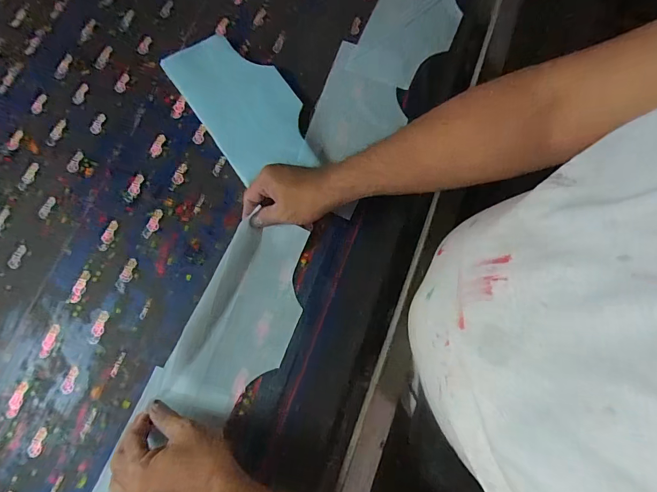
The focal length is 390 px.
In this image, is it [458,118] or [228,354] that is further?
[228,354]

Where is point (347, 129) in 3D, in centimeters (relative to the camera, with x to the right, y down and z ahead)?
(2.9, -17.4, 57.5)

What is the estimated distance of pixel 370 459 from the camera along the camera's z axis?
1.570 ft

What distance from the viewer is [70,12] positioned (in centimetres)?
64.6

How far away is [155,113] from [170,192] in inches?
5.33

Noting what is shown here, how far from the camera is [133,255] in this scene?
0.533 meters

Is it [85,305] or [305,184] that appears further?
[85,305]

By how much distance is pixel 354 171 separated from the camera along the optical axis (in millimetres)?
437

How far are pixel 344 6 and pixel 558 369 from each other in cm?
66.9

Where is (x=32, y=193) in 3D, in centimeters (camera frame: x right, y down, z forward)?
(-43.1, -7.7, 56.1)

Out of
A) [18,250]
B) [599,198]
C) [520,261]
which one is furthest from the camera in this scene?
[18,250]

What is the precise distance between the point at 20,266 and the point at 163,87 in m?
0.333

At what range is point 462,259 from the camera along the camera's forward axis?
1.157 feet

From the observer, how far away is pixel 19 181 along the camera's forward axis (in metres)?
0.564

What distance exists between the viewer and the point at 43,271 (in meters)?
0.531

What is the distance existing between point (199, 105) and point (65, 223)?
0.257 metres

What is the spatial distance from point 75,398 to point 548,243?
1.829ft

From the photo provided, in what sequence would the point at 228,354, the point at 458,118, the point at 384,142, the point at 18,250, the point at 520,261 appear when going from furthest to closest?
1. the point at 18,250
2. the point at 228,354
3. the point at 384,142
4. the point at 458,118
5. the point at 520,261

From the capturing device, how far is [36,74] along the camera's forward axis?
2.007ft

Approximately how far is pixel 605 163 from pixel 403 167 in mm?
198

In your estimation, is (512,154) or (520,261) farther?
(512,154)

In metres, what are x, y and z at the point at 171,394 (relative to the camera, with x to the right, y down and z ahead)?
(-0.189, 0.179, 0.464)

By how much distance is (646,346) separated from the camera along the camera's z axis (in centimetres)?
19.6
